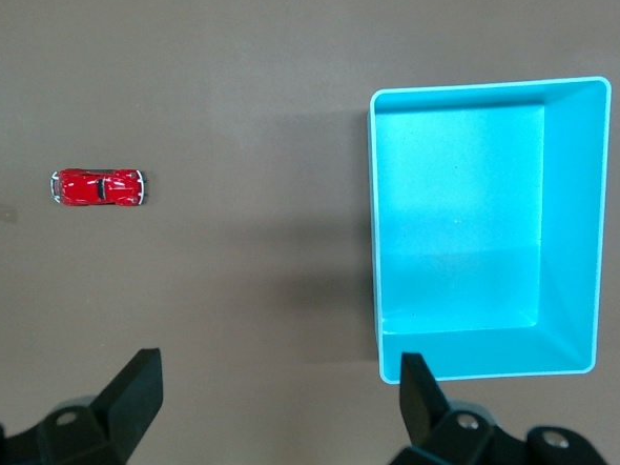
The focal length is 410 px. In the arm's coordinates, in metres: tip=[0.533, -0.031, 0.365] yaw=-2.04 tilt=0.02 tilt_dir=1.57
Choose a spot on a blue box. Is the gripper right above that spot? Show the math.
Blue box: at (488, 173)
Where the gripper would land: (306, 225)
Offset right in the image ≈ 0.231 m
Offset up in the image ≈ 0.063 m
Image right, in the arm's axes = (cos(yaw), sin(yaw)) = (cos(-2.04), sin(-2.04)) = (-0.452, -0.892)
Image up, in the arm's axes = (-sin(yaw), cos(yaw)) = (0.892, -0.452)
Move = offset right × image right + offset up × image up = 0.231 × (-0.452, -0.892) + 0.063 × (0.892, -0.452) = (-0.048, -0.235) m
Target = tip + move = (0.533, -0.031) + (-0.048, -0.235) = (0.485, -0.266) m
Distance to move = √((-0.048)² + (-0.235)²) = 0.240 m
Lined up (within 0.02 m)? 0.240 ≥ 0.02, so no
